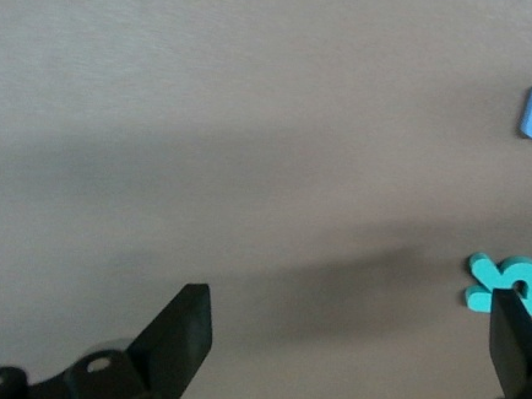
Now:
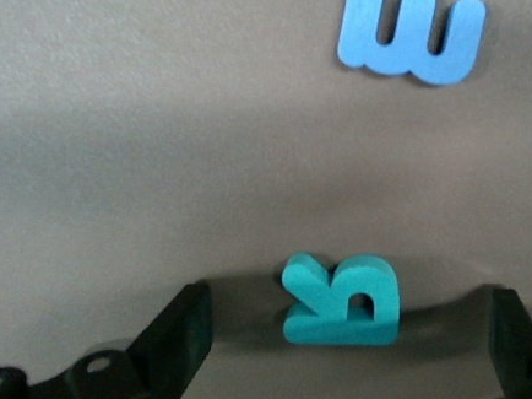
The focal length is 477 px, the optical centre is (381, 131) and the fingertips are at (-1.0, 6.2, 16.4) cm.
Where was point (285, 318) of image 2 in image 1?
[467, 294]
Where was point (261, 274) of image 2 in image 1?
[452, 264]
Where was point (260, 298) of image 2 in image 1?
[449, 280]
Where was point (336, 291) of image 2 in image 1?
[505, 278]
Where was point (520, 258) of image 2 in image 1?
out of view
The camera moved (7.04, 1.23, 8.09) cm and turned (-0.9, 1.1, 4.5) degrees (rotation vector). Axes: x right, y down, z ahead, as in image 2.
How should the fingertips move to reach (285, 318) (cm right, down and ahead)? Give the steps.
Match in image 1: (467, 294)
Lens distortion: small
With the camera's turn undone = (467, 294) rotated by (0.9, -1.1, -4.5) degrees = (469, 278)
Disparity in x = 469 - 285 = 184 px
Pixels from centre = 469 - 381 = 88 px
Depth = (focal length × move right - pixels from centre × move ahead) / disparity = (477 × 7.04 - 88 × 8.09) / 184 = (3358.08 - 711.92) / 184 = 2646.16 / 184 = 14.4 cm
Right of the camera = (x - centre x) × depth / focal length = (285 - 381) × 14.4 / 477 = -2.9 cm
Down from the camera = (y - centre y) × depth / focal length = (318 - 131) × 14.4 / 477 = 5.6 cm
From the fingertips = (right, down, depth) - fingertips = (-2.9, 5.6, 14.4) - (-1.0, 6.2, 16.4) = (-1.9, -0.6, -2.0) cm
Between the fingers? yes
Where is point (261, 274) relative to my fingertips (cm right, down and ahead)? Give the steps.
Match in image 1: (452, 264)
Lens distortion: small
With the camera's turn undone = (452, 264) rotated by (0.9, -1.1, -4.5) degrees = (452, 250)
Disparity in x = 452 - 261 = 191 px
Pixels from centre = 452 - 381 = 71 px
Depth = (focal length × move right - pixels from centre × move ahead) / disparity = (477 × 7.04 - 71 × 8.09) / 191 = (3358.08 - 574.39) / 191 = 2783.69 / 191 = 14.6 cm
Right of the camera = (x - centre x) × depth / focal length = (261 - 381) × 14.6 / 477 = -3.7 cm
Down from the camera = (y - centre y) × depth / focal length = (274 - 131) × 14.6 / 477 = 4.4 cm
From the fingertips = (right, down, depth) - fingertips = (-3.7, 4.4, 14.6) - (-1.0, 6.2, 16.4) = (-2.7, -1.8, -1.8) cm
Between the fingers? no
